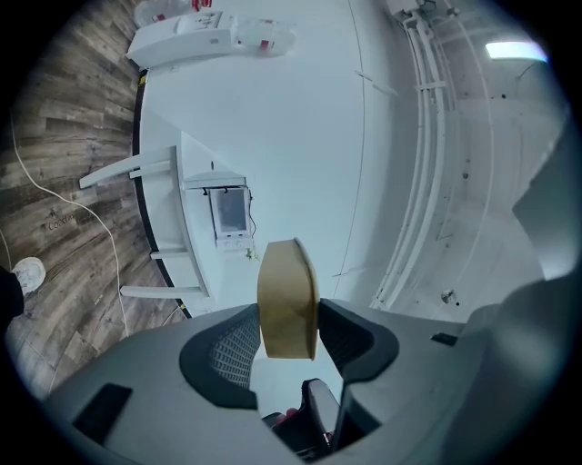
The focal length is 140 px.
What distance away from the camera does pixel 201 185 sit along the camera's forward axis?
469mm

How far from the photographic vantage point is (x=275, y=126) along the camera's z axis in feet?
3.38

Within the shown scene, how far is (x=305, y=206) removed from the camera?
55.11 inches

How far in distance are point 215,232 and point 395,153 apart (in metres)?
2.37

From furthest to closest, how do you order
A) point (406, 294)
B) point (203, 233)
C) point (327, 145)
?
point (406, 294) → point (327, 145) → point (203, 233)

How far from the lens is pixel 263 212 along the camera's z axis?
128.8cm

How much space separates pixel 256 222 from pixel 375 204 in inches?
61.63

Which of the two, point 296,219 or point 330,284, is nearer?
point 296,219

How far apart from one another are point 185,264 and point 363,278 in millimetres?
2683

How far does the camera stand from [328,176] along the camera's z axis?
4.447 ft

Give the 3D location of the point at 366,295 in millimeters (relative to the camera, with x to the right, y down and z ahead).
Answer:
(1620, 1379, 2590)

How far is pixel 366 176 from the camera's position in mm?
1500

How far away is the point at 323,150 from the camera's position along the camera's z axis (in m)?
1.23

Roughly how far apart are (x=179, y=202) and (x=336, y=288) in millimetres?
2292

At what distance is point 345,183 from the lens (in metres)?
1.44

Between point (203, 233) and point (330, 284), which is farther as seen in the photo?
point (330, 284)

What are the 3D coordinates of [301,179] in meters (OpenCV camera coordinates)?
(0.095, -0.513, 1.283)

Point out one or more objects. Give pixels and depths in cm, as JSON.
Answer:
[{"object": "container", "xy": [288, 301], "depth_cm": 10.2}]
